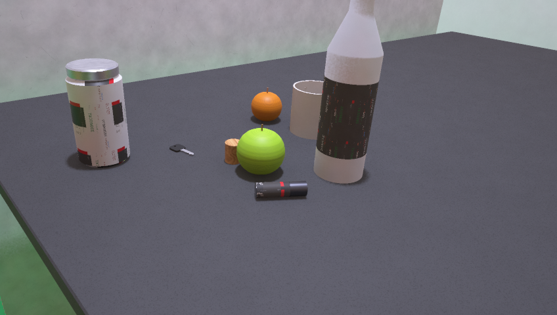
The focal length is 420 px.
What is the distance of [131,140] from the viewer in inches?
27.58

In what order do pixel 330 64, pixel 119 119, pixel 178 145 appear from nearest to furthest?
pixel 330 64
pixel 119 119
pixel 178 145

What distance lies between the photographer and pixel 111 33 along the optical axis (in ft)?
3.27

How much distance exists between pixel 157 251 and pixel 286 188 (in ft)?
0.62

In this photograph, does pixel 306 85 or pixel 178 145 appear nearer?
pixel 178 145

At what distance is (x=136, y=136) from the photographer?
0.71 meters

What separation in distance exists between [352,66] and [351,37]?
0.04m

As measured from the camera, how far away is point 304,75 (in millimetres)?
1133

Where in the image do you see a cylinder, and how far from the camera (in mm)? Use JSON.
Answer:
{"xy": [231, 151], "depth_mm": 634}

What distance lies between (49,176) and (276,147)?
0.32 meters

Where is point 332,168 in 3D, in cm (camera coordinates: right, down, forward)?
(7.9, 1.6, 60.6)

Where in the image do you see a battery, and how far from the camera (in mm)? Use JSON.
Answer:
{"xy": [280, 189], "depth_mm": 556}

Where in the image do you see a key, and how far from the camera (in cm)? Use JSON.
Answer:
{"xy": [180, 148], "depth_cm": 67.6}

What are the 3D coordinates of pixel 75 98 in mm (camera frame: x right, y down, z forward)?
(-272, -79, 558)

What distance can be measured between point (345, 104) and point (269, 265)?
24.2 cm

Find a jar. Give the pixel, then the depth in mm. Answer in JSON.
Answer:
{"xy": [98, 111], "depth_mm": 566}

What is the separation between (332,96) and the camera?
566mm

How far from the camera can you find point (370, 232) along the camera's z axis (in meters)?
0.51

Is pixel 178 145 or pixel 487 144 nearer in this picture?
pixel 178 145

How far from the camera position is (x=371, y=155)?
27.76 inches

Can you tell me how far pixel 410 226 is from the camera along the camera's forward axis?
0.53 m
